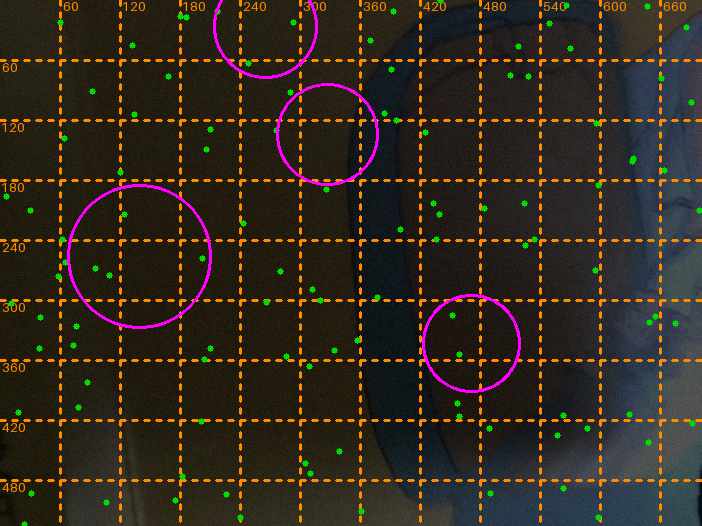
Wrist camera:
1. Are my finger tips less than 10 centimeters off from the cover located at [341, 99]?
Yes.
